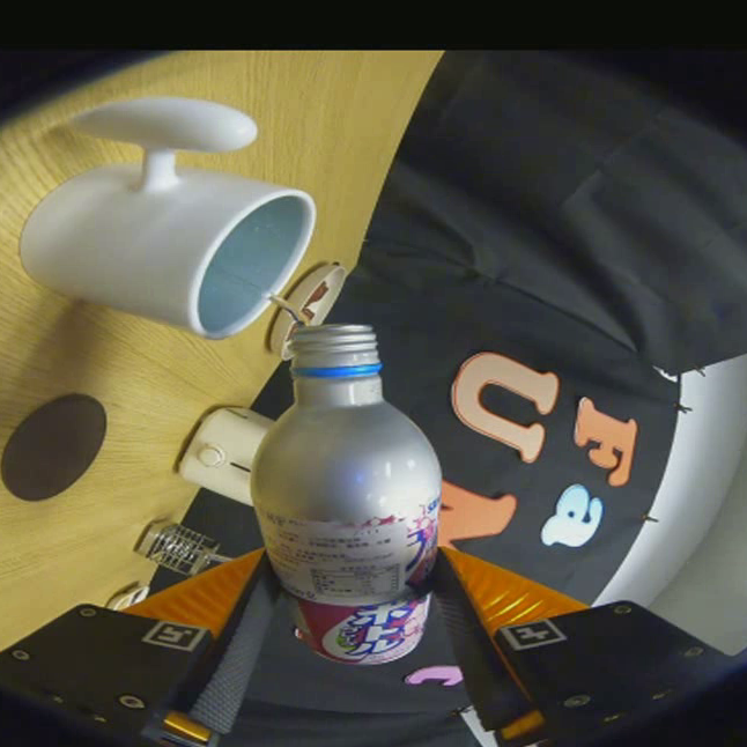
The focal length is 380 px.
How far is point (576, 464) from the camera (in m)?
0.883
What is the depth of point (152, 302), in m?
0.098
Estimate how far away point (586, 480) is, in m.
0.882
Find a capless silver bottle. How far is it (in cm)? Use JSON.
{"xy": [347, 486], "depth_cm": 9.9}
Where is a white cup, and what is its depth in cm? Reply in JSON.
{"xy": [162, 249], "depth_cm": 8.6}
